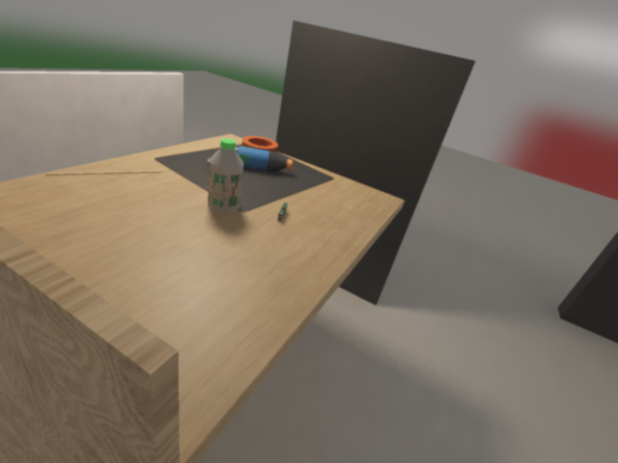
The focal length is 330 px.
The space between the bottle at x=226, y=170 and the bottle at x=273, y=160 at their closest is 18.7 centimetres.
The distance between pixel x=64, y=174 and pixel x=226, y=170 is 37.0 centimetres.
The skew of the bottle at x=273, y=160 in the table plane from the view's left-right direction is 2°.
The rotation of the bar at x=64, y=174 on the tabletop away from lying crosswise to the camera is 30°.
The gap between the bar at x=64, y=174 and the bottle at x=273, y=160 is 18.2 centimetres.
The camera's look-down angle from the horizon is 31°.
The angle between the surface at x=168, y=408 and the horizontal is 90°.
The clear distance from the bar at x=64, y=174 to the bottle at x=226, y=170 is 17.7 centimetres.
